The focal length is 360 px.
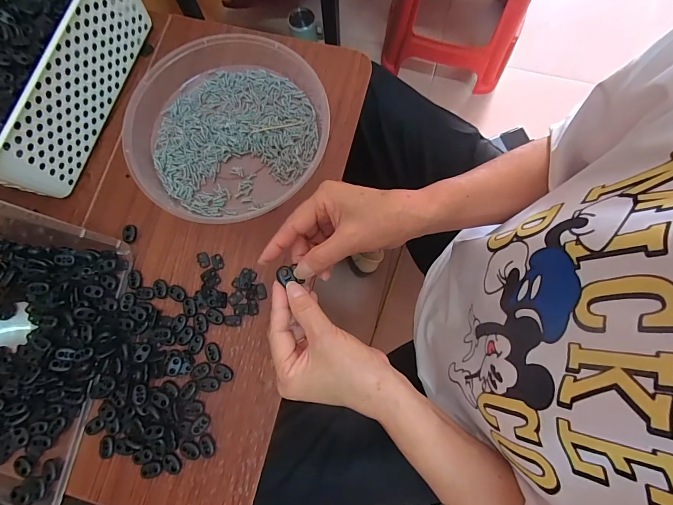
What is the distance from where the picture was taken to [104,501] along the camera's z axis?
0.363 metres

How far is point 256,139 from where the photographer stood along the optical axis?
437 mm

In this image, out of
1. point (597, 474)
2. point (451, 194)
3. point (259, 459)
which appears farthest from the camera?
point (259, 459)

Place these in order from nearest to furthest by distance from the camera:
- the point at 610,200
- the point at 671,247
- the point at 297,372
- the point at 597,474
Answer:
1. the point at 671,247
2. the point at 597,474
3. the point at 610,200
4. the point at 297,372

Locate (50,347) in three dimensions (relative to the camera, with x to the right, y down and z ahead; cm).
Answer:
(-30.2, 10.1, 37.9)

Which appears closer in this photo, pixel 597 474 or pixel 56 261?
pixel 597 474

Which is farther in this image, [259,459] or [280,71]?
[280,71]

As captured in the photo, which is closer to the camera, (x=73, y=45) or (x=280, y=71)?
(x=73, y=45)

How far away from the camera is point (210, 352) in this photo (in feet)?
1.281

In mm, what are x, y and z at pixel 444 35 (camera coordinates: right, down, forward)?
(342, -686, 1135)

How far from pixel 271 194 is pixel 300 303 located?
0.597 ft

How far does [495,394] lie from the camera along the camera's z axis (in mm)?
260

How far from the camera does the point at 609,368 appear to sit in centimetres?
18.9

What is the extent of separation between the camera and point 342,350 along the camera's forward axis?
27.3 centimetres

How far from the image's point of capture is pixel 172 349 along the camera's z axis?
38.9 centimetres

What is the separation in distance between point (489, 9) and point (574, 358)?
4.068ft

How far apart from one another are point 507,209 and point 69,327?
0.467 m

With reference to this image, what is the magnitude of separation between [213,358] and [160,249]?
143 mm

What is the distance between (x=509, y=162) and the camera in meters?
0.346

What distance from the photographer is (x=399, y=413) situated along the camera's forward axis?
27.2 cm

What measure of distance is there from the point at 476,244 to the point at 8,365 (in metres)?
0.510

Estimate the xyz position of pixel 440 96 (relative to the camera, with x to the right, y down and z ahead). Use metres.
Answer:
(0.315, -0.472, 1.085)

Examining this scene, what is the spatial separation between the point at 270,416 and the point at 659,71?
0.419 meters
